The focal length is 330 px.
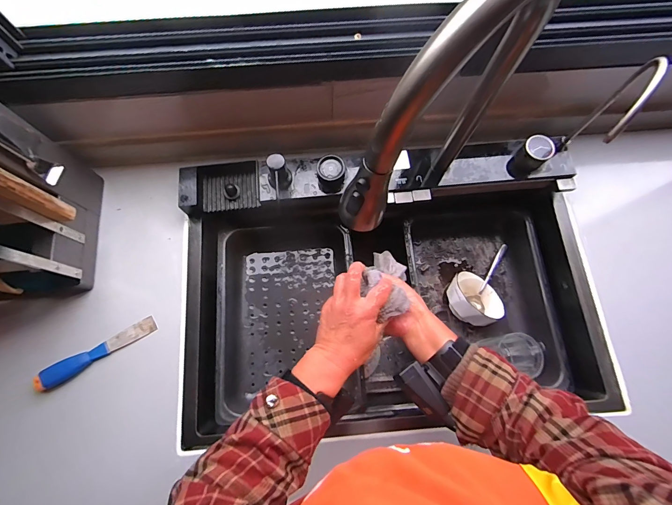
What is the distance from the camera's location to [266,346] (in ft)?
2.19

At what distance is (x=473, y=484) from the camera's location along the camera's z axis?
9.46 inches

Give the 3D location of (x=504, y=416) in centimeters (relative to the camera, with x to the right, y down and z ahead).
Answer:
(17.9, 17.5, 36.0)

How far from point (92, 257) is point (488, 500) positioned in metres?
0.64

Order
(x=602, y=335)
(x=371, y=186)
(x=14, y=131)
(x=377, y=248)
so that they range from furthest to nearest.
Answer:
(x=377, y=248), (x=602, y=335), (x=14, y=131), (x=371, y=186)

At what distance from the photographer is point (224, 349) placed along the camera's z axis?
0.60 meters

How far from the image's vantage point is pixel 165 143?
0.62 meters

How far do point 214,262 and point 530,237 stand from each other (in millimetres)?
610

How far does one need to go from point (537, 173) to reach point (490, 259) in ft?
0.68

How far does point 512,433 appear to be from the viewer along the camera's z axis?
35.3cm

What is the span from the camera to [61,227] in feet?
1.63

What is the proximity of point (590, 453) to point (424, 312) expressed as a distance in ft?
0.71

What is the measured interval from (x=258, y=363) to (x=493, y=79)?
0.60 meters

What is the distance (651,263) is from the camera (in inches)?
40.00

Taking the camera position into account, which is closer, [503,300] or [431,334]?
[431,334]

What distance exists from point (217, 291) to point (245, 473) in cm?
35.4

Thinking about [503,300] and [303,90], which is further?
[503,300]

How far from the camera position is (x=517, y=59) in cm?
34.1

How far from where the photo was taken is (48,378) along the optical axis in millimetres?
502

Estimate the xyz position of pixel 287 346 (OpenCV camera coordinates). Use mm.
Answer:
(-99, 190, 675)

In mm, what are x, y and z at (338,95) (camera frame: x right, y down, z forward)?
(3, -245, 525)

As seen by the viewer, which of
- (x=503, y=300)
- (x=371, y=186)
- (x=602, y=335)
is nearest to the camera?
(x=371, y=186)
